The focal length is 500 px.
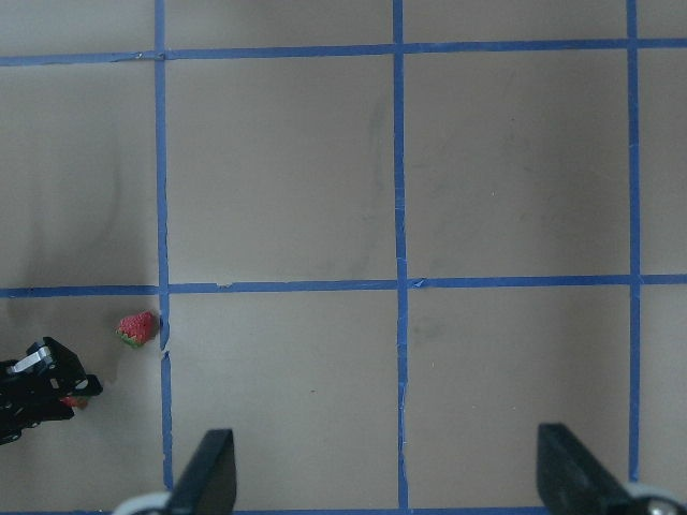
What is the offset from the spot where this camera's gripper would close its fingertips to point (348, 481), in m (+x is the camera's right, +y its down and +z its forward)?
(-0.009, 0.173, 0.356)

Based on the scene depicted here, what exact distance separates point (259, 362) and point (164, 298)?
0.383 ft

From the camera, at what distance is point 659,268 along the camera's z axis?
505mm

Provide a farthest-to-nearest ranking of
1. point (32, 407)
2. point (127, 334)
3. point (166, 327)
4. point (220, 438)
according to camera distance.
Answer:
point (166, 327) → point (127, 334) → point (32, 407) → point (220, 438)

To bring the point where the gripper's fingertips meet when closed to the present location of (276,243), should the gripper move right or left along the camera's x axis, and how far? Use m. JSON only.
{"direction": "left", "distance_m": 0.082}

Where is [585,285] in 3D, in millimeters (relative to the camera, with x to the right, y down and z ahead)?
(245, 27, 507)

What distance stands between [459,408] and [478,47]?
1.203ft

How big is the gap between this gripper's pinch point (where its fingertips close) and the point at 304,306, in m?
0.355

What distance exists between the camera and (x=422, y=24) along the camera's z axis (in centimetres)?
50.1

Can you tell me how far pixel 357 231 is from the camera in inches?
20.02

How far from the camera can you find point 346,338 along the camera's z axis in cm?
51.2

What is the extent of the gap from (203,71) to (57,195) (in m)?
0.197

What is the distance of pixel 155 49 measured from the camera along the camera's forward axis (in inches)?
19.88

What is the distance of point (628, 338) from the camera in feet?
1.667

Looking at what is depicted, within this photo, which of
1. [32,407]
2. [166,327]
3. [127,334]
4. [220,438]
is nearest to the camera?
[220,438]

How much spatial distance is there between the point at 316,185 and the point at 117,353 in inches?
10.57

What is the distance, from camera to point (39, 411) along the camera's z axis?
42.8 centimetres

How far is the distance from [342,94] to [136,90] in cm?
21.0

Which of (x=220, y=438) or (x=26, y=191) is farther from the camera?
(x=26, y=191)

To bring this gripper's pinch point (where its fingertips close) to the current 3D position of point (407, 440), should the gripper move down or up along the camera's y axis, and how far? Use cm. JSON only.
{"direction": "down", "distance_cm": 13.0}

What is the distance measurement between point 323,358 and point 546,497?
383 mm

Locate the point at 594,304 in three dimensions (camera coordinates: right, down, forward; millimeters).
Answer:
(254, 46, 508)

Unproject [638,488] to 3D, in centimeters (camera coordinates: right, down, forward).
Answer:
(30.3, 23.8, 51.2)

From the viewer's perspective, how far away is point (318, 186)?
1.665 ft

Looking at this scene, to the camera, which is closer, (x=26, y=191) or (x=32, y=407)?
(x=32, y=407)

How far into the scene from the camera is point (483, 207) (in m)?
0.506
